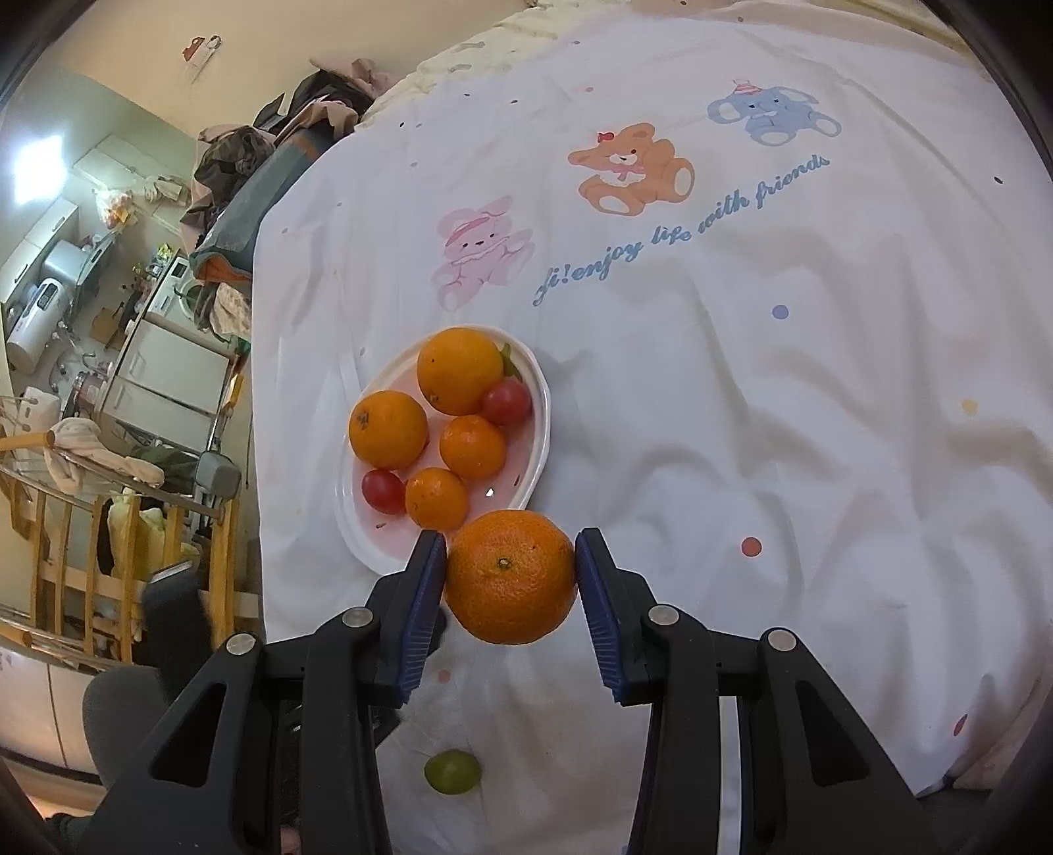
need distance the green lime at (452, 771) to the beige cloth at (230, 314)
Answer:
Roughly 0.971 m.
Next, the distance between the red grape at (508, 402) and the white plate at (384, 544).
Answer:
Roughly 0.139 m.
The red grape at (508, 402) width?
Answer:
Roughly 0.031 m.
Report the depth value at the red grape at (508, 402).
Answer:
Roughly 0.253 m.
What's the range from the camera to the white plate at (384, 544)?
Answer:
Roughly 0.283 m.
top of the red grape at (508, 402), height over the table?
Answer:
Roughly 0.023 m.
